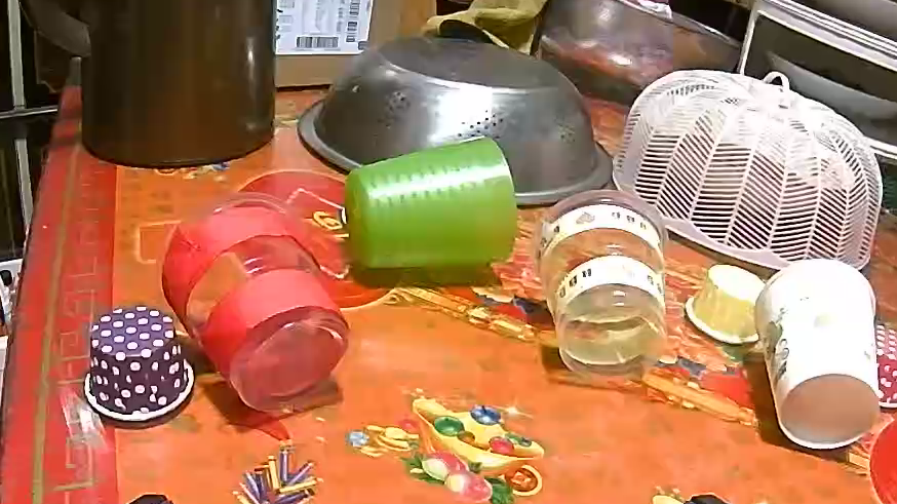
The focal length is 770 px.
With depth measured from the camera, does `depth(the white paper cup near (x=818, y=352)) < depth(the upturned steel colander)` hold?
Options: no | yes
yes
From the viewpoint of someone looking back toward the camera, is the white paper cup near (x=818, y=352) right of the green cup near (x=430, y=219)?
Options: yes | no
no
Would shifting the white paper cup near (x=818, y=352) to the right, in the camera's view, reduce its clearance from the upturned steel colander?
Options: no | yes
no
